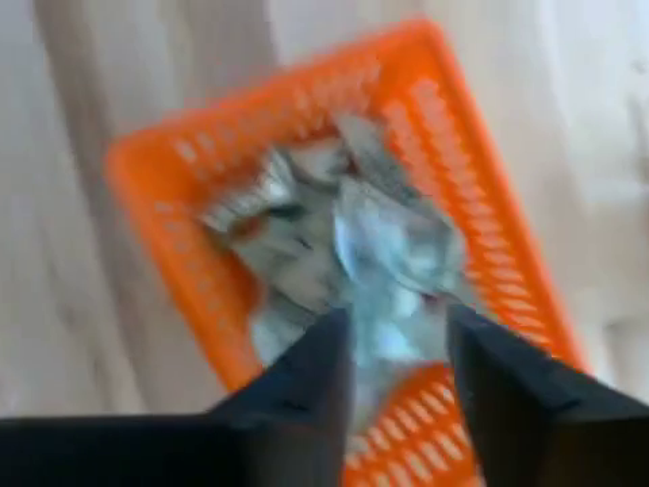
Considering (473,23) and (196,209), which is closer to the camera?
(196,209)

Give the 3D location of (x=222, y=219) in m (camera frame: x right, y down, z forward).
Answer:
(-0.038, -0.009, 0.168)

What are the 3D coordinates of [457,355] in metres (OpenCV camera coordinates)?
(0.028, 0.023, 0.089)

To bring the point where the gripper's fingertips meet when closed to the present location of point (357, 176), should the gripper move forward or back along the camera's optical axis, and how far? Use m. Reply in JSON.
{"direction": "forward", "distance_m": 0.047}

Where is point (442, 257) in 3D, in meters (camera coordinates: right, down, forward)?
(0.041, 0.005, 0.149)

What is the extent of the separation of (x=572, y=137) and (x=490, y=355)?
0.579 ft

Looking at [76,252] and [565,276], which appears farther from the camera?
[565,276]

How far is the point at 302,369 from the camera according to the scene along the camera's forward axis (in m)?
0.071

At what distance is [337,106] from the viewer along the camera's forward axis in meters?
0.152

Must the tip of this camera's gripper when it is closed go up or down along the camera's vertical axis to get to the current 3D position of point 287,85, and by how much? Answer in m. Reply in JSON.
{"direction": "up", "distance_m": 0.067}

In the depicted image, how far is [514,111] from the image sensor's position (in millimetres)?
200

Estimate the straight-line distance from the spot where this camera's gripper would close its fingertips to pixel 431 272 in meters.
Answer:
0.045

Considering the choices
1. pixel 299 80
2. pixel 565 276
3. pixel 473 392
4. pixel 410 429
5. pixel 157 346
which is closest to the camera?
pixel 473 392

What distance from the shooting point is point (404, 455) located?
0.159 m

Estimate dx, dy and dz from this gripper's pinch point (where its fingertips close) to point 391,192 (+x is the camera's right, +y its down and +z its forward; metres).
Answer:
(0.004, -0.037, 0.044)

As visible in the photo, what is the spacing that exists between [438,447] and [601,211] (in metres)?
0.143

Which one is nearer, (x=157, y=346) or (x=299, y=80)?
(x=299, y=80)

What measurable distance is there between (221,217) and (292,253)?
1.21 inches

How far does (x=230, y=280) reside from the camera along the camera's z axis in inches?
6.96

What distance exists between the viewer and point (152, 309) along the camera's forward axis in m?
0.180

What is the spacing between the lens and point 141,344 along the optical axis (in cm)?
17.9

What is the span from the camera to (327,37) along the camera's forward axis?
18.8 centimetres

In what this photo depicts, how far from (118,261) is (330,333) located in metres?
0.123

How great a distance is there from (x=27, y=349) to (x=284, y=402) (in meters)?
0.156

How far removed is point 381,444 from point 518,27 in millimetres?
195

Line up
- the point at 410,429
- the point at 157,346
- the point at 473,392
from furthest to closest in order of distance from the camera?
the point at 157,346 → the point at 410,429 → the point at 473,392

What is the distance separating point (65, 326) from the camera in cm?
17.5
